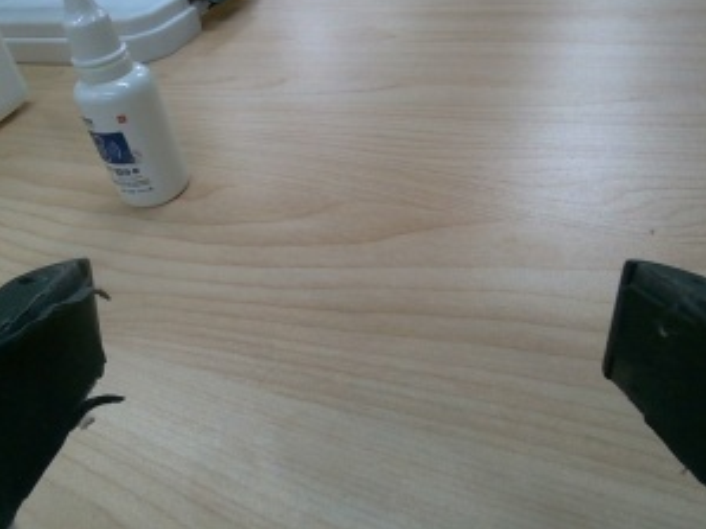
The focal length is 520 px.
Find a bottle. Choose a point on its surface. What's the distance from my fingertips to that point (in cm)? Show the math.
Where the fingertips would meet: pixel (350, 276), depth: about 11.2 cm
Bottle: pixel (117, 96), depth: about 18.3 cm
Ahead = object depth - fingertip depth = 18.3 - 11.2 = 7.1 cm
Right of the fingertips: about -7.7 cm
Down from the fingertips: about -6.0 cm
Straight-line distance = sqrt(ahead^2 + right^2 + down^2) = sqrt(7.1^2 + (-7.7)^2 + (-6.0)^2) = 12.1 cm
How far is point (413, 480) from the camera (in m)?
0.117
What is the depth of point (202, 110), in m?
0.272
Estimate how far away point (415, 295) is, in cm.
15.7
